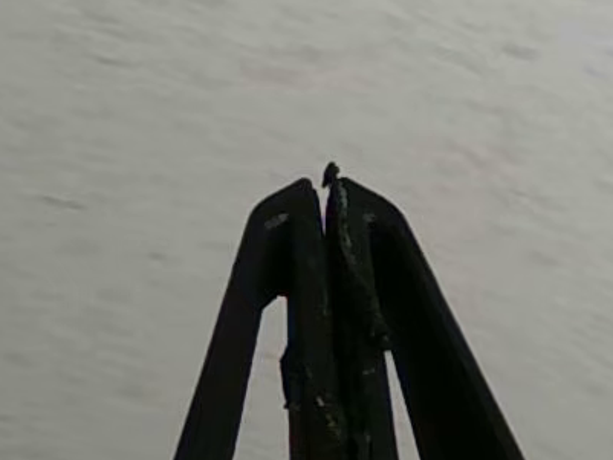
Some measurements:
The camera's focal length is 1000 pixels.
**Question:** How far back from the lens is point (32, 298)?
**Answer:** about 241 millimeters

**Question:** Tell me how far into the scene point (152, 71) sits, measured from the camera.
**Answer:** about 237 millimeters

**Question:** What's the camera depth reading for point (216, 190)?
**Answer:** about 245 millimeters

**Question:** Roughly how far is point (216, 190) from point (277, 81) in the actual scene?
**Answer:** about 30 millimeters

